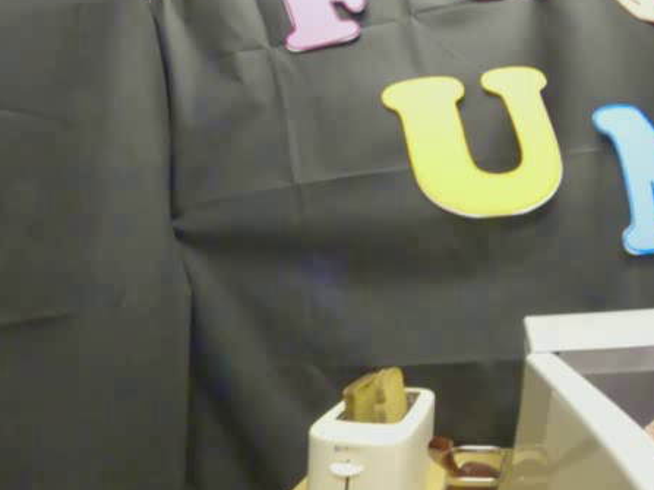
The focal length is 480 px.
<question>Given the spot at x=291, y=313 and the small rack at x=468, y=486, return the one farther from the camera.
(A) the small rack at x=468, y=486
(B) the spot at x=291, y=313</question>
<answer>B</answer>
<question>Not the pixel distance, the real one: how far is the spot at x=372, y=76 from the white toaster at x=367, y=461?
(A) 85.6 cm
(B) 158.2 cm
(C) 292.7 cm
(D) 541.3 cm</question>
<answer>A</answer>
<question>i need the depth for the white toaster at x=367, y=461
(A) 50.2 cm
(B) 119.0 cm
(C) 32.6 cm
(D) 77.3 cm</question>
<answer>A</answer>
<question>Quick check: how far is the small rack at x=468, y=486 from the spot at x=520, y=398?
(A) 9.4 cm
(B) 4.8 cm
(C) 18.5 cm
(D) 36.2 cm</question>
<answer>D</answer>
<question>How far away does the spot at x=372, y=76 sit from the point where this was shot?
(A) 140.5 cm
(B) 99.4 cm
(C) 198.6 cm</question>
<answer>B</answer>
